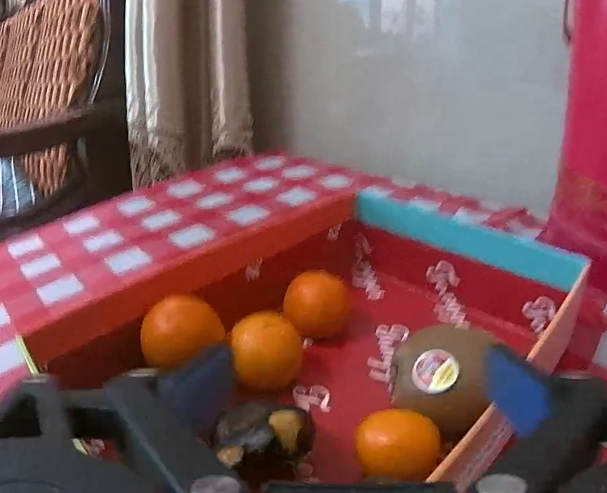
how far is the sticker at x=441, y=369 from the dark spoiled fruit at x=261, y=434 in real life
Report lengths in inches. 3.0
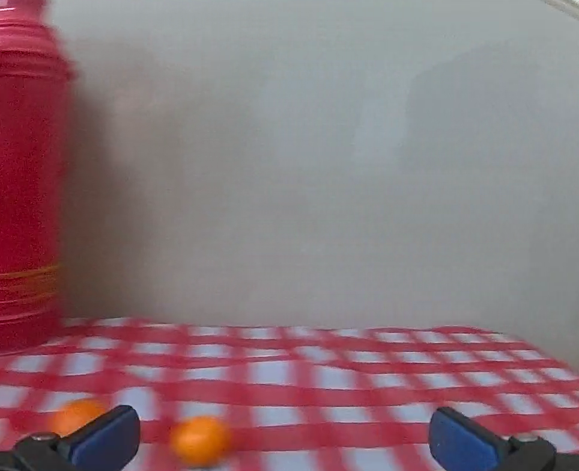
how far is the tabletop at x=418, y=408 from pixel x=529, y=24 in real life
Report lengths in inches. 22.8
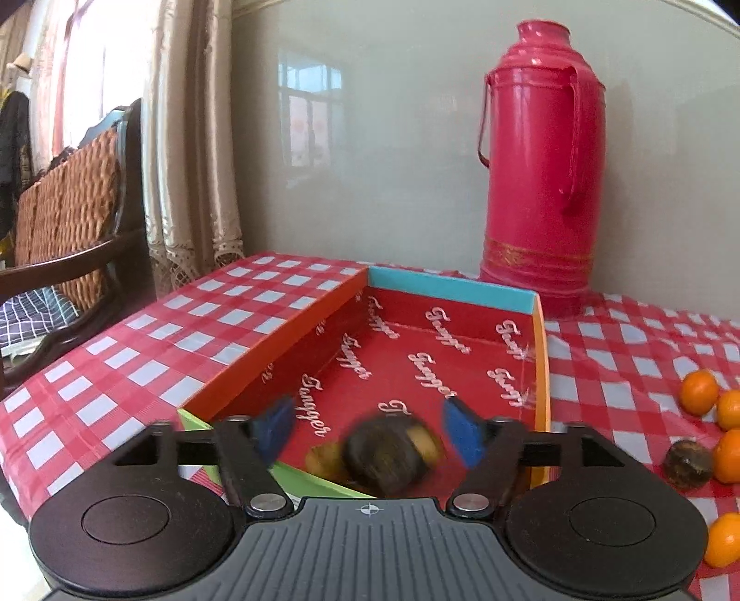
how far is the red thermos at x=539, y=185 from the red box at x=444, y=365 in real life
Report lengths in inches. 8.3
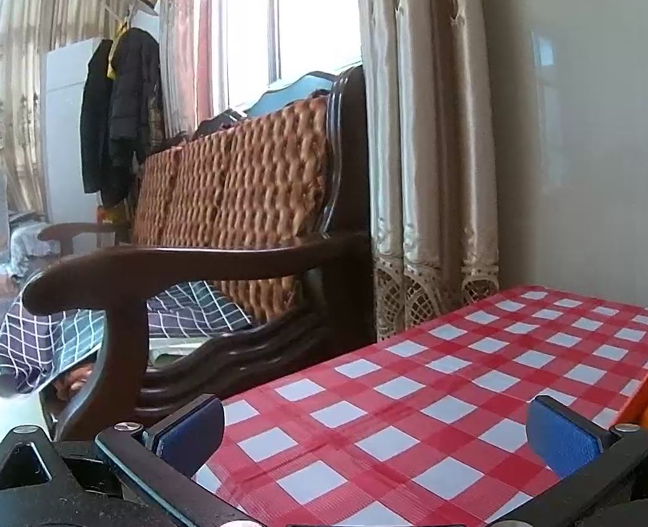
how far is pixel x=444, y=357 from pixel x=568, y=266 in real life
Report lengths in inches. 13.3
